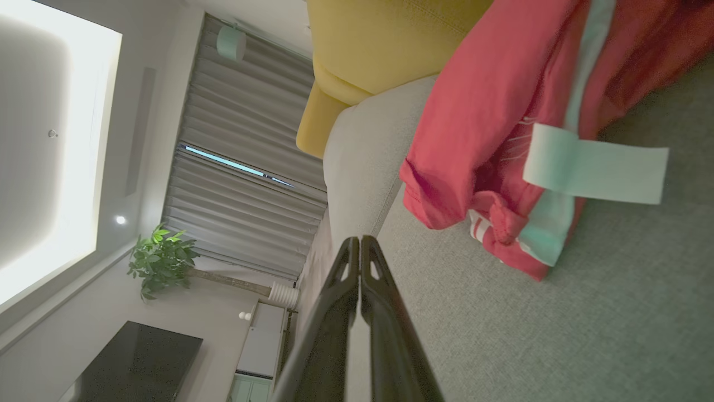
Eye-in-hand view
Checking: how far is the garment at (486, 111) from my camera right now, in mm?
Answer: 138
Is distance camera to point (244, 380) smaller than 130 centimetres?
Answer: no
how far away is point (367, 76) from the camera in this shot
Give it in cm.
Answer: 106.8
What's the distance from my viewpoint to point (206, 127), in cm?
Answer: 333.2
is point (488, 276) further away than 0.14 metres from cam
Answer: yes
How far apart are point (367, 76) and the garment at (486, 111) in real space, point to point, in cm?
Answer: 106.4
